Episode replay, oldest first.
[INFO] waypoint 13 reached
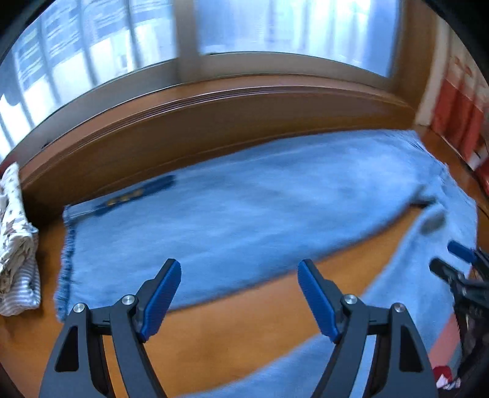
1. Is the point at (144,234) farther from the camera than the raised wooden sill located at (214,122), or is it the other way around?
the raised wooden sill located at (214,122)
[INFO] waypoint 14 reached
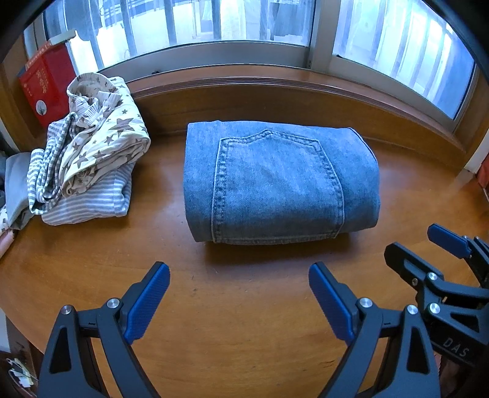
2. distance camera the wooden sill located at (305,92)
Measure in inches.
about 9.0 inches
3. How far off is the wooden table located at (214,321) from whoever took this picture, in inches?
about 6.0 inches
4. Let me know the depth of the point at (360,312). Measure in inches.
about 2.4 inches
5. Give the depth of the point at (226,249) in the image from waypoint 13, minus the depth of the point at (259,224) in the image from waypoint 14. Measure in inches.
1.6 inches
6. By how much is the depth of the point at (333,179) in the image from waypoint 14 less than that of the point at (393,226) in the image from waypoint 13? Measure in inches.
1.5 inches
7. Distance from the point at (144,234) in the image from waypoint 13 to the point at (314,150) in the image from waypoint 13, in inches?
about 10.9 inches
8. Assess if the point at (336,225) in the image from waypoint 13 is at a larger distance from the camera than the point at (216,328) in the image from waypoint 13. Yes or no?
yes
